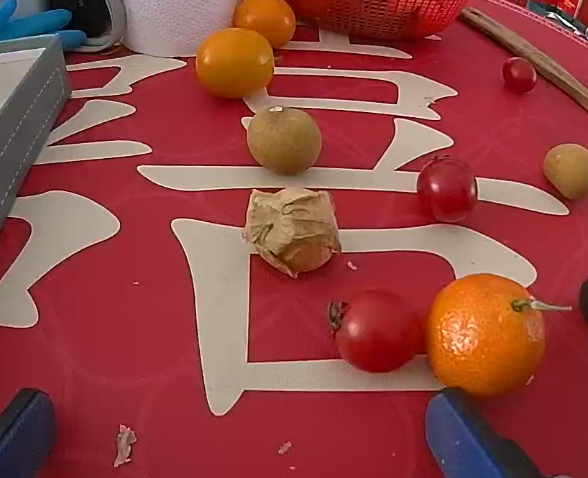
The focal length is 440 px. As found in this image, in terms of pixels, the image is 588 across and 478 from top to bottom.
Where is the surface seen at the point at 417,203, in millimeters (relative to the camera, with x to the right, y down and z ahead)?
(48, -14, 166)

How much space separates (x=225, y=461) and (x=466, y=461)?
0.059 m

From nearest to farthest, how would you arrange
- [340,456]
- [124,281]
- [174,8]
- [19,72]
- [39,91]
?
1. [340,456]
2. [124,281]
3. [39,91]
4. [19,72]
5. [174,8]

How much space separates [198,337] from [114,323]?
0.026m

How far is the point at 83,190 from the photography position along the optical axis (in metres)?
0.154

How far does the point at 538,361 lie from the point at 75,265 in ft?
0.467

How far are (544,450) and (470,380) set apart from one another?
4.3 cm

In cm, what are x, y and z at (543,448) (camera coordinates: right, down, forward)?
(7.8, 6.1, 10.8)

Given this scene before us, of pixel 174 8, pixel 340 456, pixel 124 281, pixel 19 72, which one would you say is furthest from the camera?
pixel 174 8

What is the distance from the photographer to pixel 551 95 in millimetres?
251

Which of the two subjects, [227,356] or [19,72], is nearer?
[227,356]

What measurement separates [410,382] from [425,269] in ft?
0.136

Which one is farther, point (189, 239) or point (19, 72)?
point (19, 72)

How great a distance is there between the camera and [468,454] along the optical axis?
8.4 cm

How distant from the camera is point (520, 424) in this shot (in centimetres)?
11.3

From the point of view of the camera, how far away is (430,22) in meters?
0.241

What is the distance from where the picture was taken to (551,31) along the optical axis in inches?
13.90

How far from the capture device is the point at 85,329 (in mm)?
118

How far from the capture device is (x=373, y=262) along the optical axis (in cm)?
14.5

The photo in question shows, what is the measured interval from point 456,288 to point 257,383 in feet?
0.195

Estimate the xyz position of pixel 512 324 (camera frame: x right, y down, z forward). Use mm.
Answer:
(56, 20, 100)

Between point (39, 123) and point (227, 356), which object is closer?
point (227, 356)

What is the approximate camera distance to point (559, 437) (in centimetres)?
11.0
